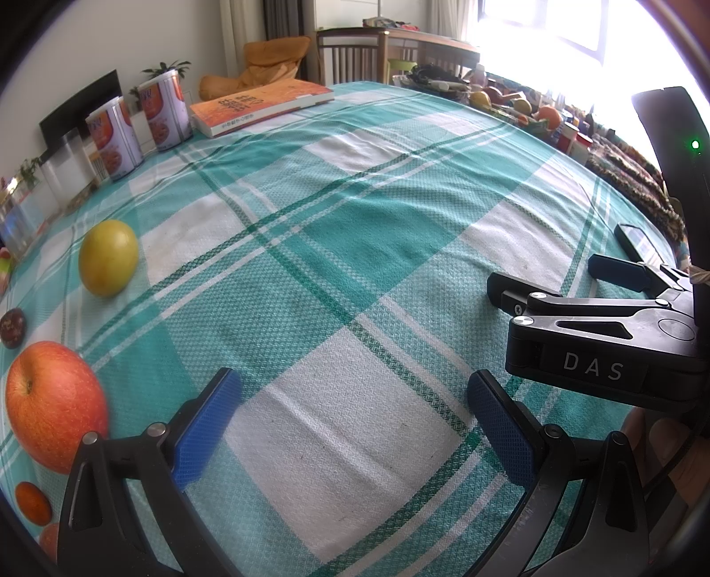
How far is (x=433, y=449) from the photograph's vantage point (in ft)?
0.306

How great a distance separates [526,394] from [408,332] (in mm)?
67

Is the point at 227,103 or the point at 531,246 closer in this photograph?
the point at 531,246

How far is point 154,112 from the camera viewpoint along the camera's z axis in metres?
0.242

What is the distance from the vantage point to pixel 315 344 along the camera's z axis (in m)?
0.123

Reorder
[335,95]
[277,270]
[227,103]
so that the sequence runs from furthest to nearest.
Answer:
[335,95] > [227,103] > [277,270]

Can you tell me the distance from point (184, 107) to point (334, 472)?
1.496 ft

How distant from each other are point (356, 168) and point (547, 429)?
0.721ft

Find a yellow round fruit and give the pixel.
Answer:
(107, 257)

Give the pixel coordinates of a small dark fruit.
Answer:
(12, 327)

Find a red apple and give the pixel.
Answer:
(55, 406)

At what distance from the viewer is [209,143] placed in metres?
0.280

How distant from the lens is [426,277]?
0.145 meters

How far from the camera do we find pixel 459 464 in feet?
0.290

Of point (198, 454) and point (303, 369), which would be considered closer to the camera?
point (198, 454)

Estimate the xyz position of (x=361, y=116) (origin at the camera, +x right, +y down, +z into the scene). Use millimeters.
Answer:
(13, -233, 305)

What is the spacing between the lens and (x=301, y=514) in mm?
78

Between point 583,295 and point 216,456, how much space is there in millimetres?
227

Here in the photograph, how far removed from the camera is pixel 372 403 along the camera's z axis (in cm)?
10.6

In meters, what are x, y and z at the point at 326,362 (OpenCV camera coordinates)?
(-0.011, 0.030, 0.117)
